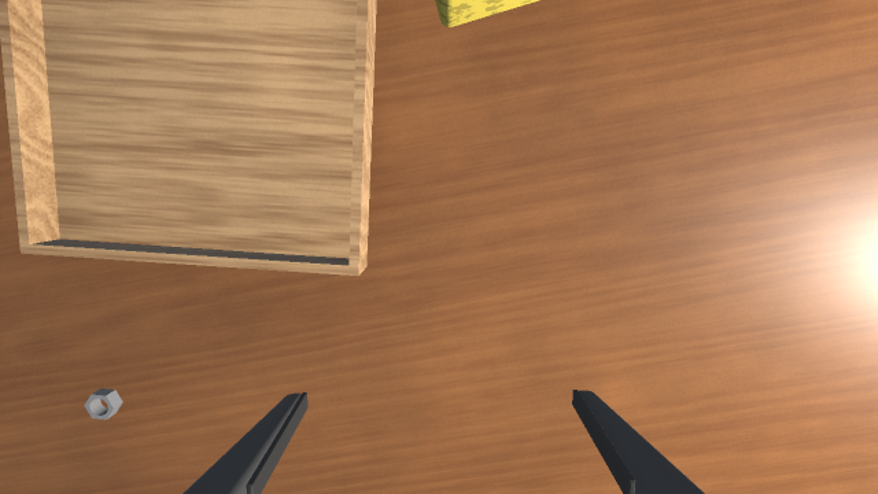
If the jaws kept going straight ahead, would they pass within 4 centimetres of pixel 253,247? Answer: nope
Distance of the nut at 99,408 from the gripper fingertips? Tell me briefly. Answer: Distance is 13.6 centimetres.
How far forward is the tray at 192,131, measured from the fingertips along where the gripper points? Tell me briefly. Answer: Still 3.4 centimetres.
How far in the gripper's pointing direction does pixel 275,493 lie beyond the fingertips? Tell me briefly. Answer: About 3.5 centimetres.
